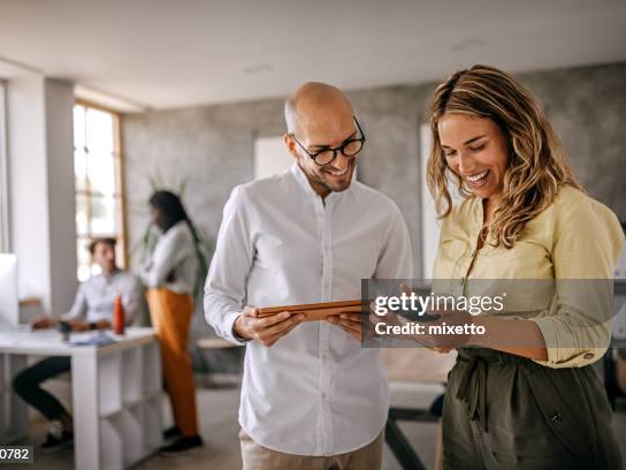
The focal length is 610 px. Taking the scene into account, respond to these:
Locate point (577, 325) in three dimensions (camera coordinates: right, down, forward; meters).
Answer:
(0.46, 0.16, 1.07)

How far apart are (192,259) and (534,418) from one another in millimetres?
3169

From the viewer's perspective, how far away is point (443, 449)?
134cm

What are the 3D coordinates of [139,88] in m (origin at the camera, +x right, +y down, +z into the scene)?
(-1.55, -1.31, 5.44)

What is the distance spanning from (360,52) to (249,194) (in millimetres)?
3241

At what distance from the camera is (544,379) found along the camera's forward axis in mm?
1164

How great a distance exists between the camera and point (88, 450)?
341cm

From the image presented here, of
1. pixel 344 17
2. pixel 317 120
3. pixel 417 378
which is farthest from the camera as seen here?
pixel 344 17

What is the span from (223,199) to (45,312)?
2.05 metres

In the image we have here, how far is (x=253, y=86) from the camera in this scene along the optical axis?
18.1 ft

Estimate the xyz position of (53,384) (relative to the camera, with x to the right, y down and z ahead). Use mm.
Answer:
(-1943, 1116, 4528)

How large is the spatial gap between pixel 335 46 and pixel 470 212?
331 centimetres

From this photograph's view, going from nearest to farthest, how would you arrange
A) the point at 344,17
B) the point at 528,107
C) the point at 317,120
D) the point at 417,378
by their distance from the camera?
the point at 528,107
the point at 317,120
the point at 417,378
the point at 344,17

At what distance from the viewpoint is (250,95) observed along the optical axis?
5.87 metres

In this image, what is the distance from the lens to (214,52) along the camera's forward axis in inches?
175

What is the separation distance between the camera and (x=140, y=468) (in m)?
3.73

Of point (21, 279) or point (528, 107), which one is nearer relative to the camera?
point (528, 107)

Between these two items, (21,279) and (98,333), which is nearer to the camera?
(98,333)

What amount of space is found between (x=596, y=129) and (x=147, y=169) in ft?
14.3

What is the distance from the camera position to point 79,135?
5.80 m

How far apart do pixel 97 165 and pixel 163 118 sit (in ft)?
2.81

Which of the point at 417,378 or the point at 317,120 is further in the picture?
the point at 417,378

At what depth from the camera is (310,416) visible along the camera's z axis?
156 centimetres
